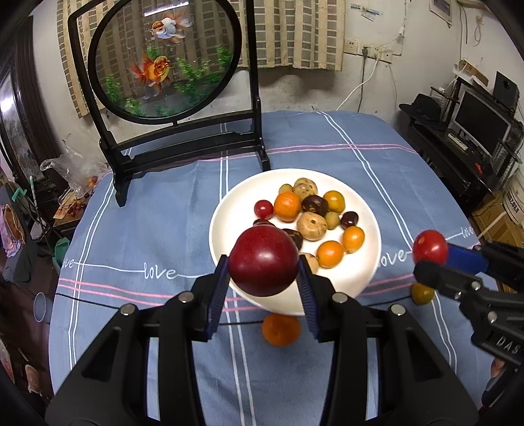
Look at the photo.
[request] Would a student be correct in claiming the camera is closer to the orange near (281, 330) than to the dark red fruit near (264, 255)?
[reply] No.
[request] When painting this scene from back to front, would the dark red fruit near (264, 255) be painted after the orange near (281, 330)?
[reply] Yes.
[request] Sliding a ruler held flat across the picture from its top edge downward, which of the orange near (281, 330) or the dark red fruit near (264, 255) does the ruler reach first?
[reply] The dark red fruit.
